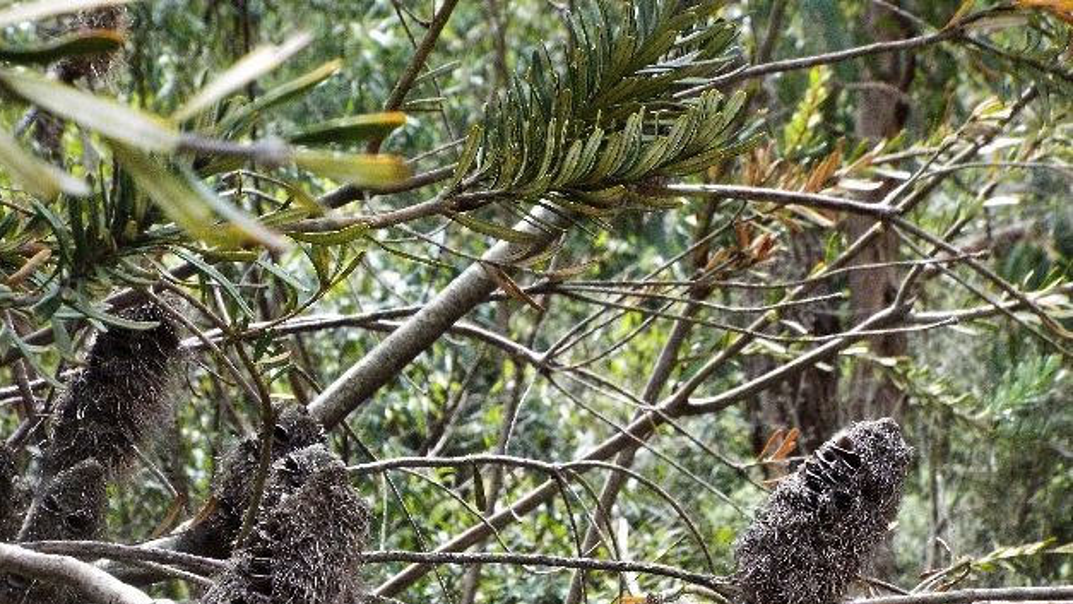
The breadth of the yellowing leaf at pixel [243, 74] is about 0.5 centimeters.
